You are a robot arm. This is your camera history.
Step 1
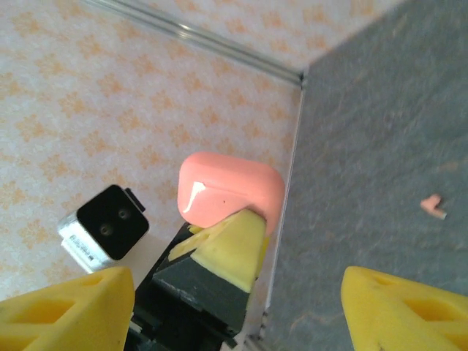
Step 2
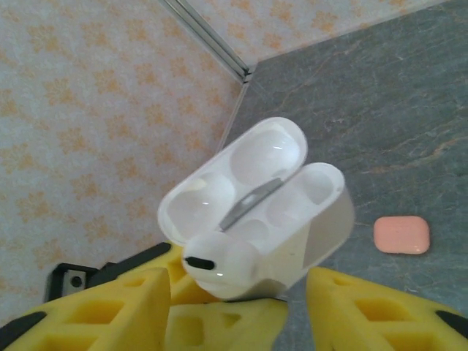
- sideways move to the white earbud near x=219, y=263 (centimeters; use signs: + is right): -0.6
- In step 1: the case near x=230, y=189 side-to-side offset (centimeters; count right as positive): -0.4
